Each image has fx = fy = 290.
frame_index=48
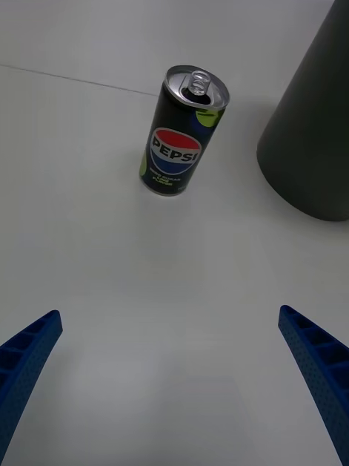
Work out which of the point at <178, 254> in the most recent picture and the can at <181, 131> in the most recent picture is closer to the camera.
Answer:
can at <181, 131> in the most recent picture
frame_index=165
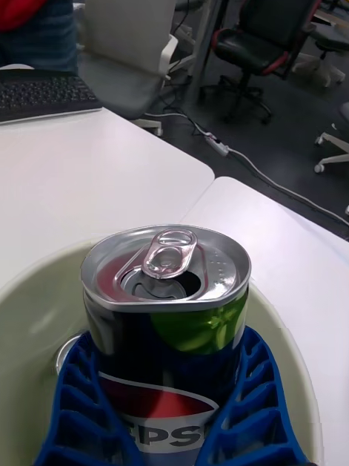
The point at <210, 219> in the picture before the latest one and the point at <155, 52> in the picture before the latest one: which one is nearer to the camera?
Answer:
point at <210, 219> in the picture before the latest one
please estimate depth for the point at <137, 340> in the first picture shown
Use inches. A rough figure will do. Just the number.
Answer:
9
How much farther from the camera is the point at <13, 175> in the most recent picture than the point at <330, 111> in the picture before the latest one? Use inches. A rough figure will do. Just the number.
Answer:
10
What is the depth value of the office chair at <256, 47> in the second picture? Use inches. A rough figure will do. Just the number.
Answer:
78
